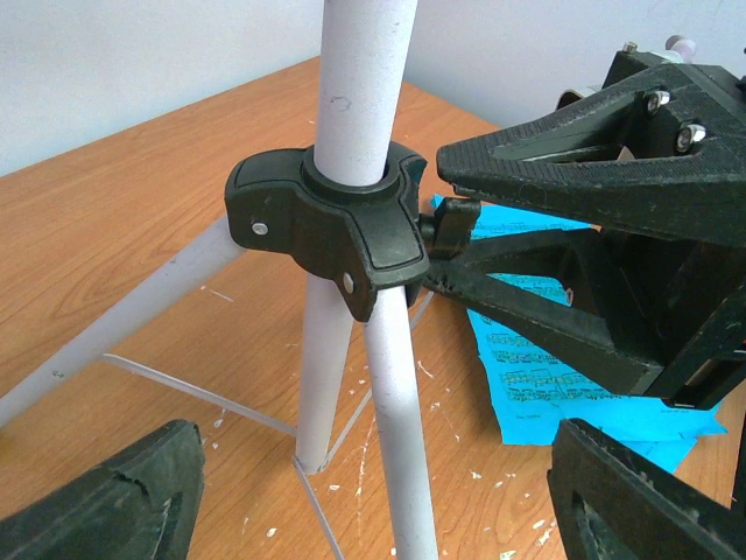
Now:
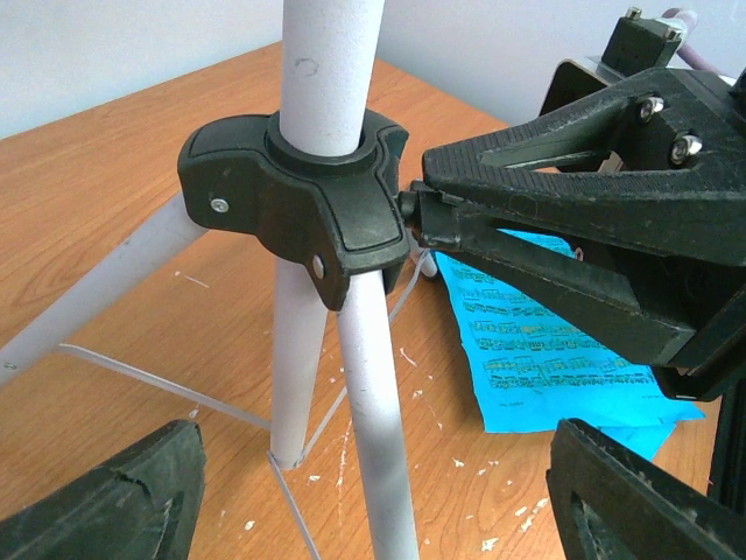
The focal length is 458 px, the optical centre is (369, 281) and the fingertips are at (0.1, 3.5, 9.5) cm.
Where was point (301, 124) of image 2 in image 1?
[333, 156]
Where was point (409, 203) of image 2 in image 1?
[429, 225]
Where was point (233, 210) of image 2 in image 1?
[272, 233]
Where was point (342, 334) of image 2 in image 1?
[368, 343]
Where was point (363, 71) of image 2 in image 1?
[389, 106]
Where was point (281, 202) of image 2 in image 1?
[315, 226]
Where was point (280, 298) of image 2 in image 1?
[310, 310]
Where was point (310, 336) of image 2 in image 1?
[337, 346]
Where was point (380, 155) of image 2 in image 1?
[402, 184]
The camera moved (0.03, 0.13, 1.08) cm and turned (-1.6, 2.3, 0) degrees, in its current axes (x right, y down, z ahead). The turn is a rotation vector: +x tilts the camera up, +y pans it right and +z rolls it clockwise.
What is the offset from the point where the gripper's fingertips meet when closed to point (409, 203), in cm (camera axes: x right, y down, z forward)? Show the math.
Match in image 1: (429, 225)
Lens distortion: small
Corrected for the turn = (429, 225) rotated by (1.6, -2.3, 0) degrees = (411, 212)
Parallax in y = 212 - 203 = 9 px, too small to triangulate
Depth ~ 11.9 cm
Right of the camera = (x - centre x) * depth / focal length = (409 - 369) * 11.9 / 458 = 1.0 cm
Down from the camera = (y - centre y) * depth / focal length = (203 - 281) * 11.9 / 458 = -2.0 cm
Offset = (right, down, depth) - fingertips = (1.0, -2.0, 11.9) - (0.1, 3.5, 9.5) = (0.9, -5.5, 2.4) cm
Between the fingers? no
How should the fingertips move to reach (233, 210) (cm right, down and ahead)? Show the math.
Match in image 1: (272, 233)
Lens distortion: too large to triangulate
Depth ~ 11.3 cm
Right of the camera = (x - centre x) * depth / focal length = (233 - 369) * 11.3 / 458 = -3.4 cm
Down from the camera = (y - centre y) * depth / focal length = (210 - 281) * 11.3 / 458 = -1.8 cm
Offset = (right, down, depth) - fingertips = (-3.4, -1.8, 11.3) - (0.1, 3.5, 9.5) = (-3.5, -5.3, 1.8) cm
Between the fingers? no
